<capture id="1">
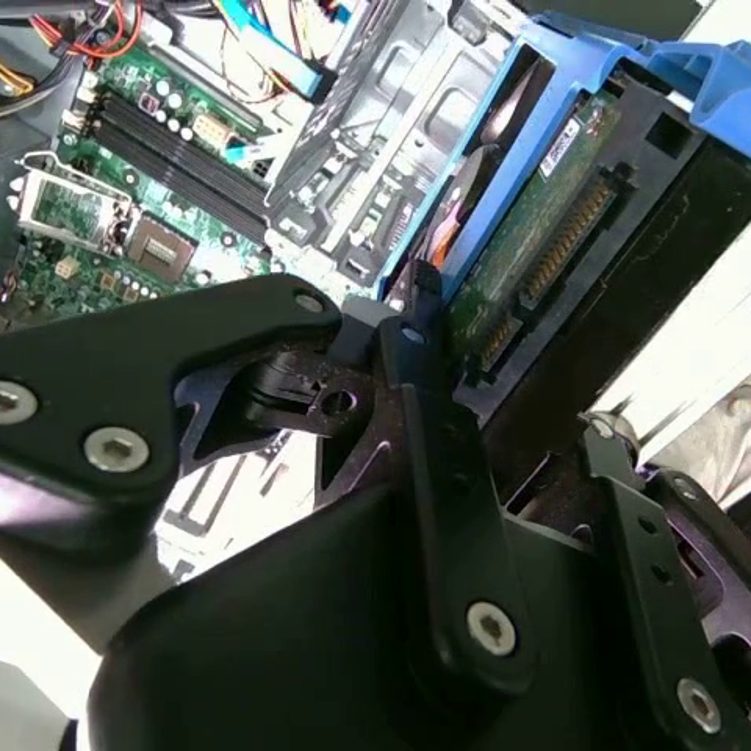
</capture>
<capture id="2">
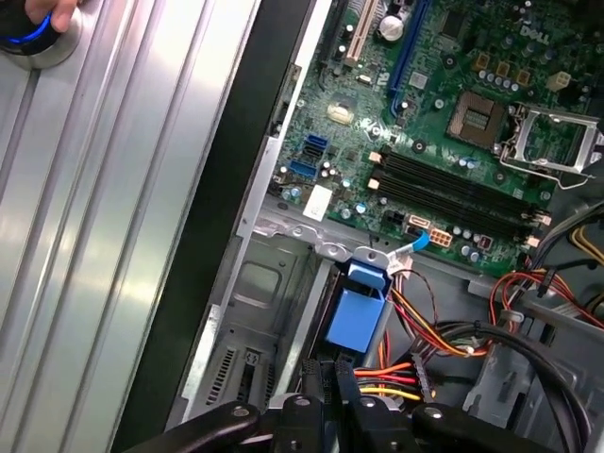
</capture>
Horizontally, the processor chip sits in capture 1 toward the left.
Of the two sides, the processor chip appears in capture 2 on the right.
